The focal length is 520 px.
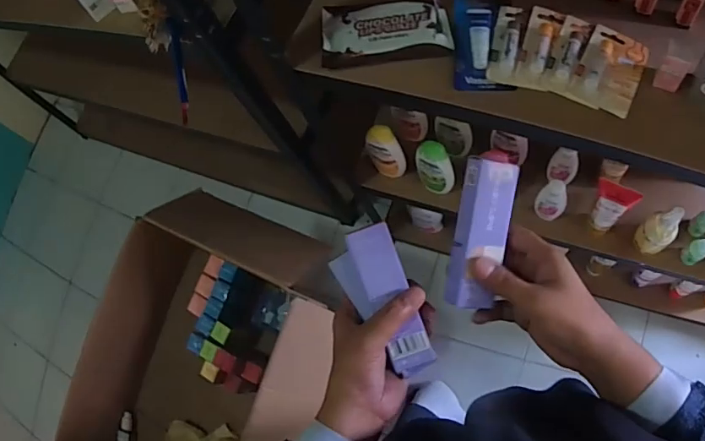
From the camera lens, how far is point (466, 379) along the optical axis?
1277mm

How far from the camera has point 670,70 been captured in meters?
0.479

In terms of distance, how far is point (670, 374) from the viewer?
1.054 feet

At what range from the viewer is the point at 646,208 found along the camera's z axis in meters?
0.829

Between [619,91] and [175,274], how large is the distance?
2.789ft

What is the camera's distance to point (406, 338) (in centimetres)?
38.1

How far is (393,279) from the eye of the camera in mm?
389

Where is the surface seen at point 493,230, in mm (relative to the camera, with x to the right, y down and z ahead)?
(103, 7, 371)

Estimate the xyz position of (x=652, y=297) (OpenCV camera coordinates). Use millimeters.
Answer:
(767, 208, 1175)

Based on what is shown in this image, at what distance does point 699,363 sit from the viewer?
1.143m

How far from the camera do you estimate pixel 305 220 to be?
1525 millimetres

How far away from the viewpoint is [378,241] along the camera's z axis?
389 millimetres

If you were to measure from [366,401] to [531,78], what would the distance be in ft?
1.311

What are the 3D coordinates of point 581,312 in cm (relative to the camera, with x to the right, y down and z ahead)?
(15.8, 6.6, 33.4)
